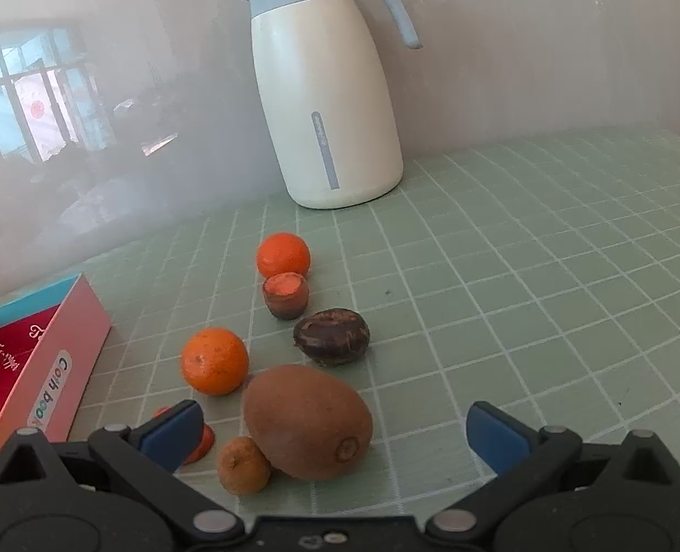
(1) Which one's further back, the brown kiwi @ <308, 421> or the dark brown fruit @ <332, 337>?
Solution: the dark brown fruit
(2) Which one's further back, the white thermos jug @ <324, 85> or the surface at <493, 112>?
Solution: the surface at <493, 112>
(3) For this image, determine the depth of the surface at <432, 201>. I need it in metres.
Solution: around 0.367 m
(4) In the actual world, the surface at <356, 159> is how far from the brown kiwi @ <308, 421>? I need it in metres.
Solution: around 0.281 m
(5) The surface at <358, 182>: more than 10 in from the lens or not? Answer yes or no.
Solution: yes
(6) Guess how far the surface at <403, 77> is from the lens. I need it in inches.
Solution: around 17.5 in
